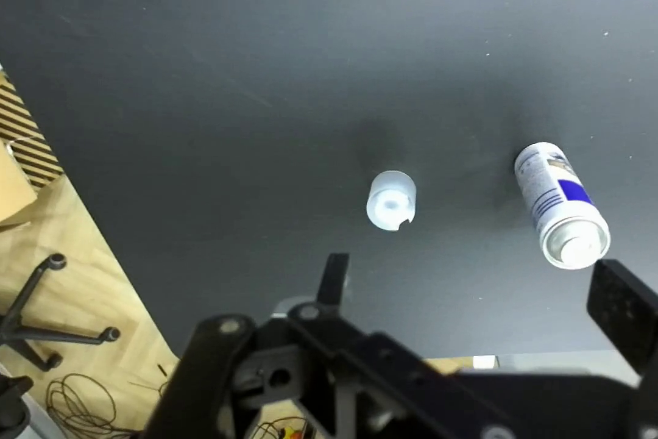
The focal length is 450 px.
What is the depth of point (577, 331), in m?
0.702
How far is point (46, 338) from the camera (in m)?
1.832
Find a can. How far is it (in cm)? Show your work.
Pixel: (571, 226)
Opposite edges: (533, 222), (585, 190)
Apparent size = sqrt((585 - 533)**2 + (222 - 190)**2) = 61 px
Real size ~ 5.9 cm
Depth = focal length * real size / apparent size = 450 * 5.9 / 61 = 43.5 cm
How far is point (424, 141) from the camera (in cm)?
54.8
